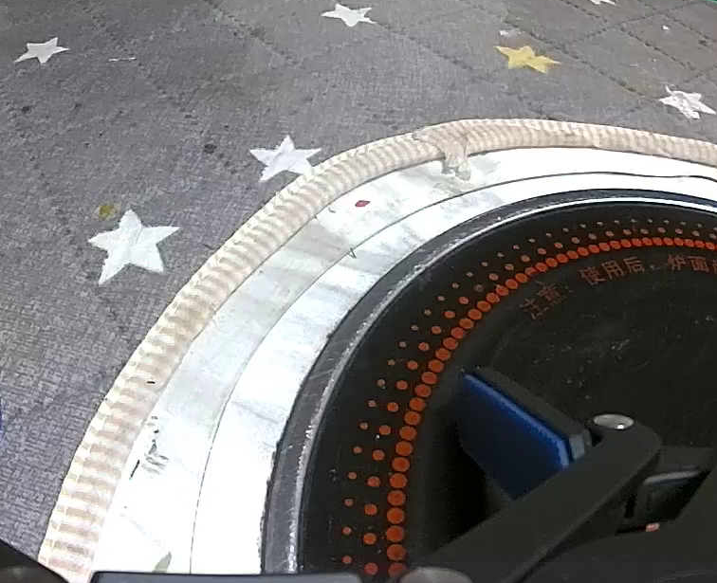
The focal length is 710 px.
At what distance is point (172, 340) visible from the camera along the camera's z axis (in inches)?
7.24

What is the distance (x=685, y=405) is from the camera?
18.5 cm

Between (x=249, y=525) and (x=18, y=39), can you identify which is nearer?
(x=249, y=525)

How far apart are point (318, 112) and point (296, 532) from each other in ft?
0.61

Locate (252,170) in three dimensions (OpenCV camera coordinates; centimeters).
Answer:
(-3.8, -4.4, 25.0)

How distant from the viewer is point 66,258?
0.688 feet

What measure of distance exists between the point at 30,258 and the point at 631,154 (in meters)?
0.23

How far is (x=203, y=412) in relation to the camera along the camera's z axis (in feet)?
0.55

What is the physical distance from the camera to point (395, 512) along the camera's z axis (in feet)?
0.50

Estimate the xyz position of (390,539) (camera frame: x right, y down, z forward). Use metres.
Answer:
(0.008, 0.055, 0.148)

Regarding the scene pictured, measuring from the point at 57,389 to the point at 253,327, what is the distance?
57mm

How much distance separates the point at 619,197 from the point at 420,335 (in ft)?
0.35

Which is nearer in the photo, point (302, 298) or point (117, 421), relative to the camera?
point (117, 421)

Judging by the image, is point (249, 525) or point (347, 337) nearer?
point (249, 525)

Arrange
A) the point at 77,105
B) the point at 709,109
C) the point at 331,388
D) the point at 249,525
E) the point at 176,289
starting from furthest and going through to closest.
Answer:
the point at 709,109 → the point at 77,105 → the point at 176,289 → the point at 331,388 → the point at 249,525

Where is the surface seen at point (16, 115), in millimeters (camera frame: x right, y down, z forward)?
(-144, -73, 262)

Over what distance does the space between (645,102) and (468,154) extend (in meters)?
0.12

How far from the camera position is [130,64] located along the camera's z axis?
29.8 cm

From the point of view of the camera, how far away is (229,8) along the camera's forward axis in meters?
0.34

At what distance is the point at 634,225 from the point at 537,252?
0.05m

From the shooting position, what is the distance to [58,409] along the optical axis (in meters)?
0.17

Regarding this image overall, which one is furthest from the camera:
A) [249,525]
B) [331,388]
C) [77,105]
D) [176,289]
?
[77,105]

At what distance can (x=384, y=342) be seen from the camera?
0.614ft
